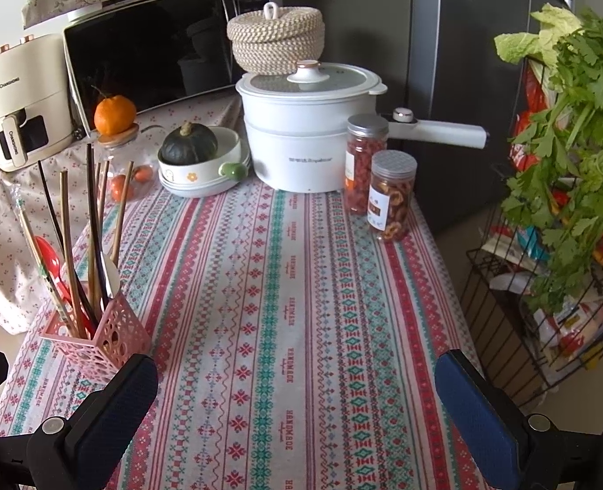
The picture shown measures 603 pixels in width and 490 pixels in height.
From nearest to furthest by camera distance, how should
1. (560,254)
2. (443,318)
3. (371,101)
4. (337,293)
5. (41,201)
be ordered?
(560,254) < (443,318) < (337,293) < (371,101) < (41,201)

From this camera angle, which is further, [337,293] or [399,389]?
[337,293]

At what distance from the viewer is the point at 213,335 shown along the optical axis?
0.350 meters

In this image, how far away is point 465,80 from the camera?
24.04 inches

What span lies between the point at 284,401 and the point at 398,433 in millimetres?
116

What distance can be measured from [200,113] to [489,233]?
706 millimetres

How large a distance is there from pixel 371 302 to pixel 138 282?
0.318 meters

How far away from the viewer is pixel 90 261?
0.842 ft

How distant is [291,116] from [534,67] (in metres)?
0.355

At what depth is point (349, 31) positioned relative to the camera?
683mm

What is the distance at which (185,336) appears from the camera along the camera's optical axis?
1.144ft

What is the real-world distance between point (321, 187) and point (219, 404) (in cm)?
36.8

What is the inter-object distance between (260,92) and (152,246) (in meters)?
0.290

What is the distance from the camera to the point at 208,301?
0.387m

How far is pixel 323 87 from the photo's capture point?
45.2cm

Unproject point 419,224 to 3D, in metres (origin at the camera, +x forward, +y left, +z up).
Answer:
(0.489, -0.188, 0.033)

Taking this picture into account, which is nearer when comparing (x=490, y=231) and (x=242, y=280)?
(x=242, y=280)

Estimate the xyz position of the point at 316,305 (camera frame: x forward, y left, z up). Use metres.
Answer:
(0.380, -0.018, -0.073)

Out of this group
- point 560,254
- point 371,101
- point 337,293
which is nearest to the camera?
point 560,254

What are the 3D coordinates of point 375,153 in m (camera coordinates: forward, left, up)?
(0.411, -0.099, 0.124)

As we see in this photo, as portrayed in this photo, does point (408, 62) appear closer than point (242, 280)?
No

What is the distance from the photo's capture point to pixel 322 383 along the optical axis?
11.95 inches

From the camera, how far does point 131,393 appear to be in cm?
8.1
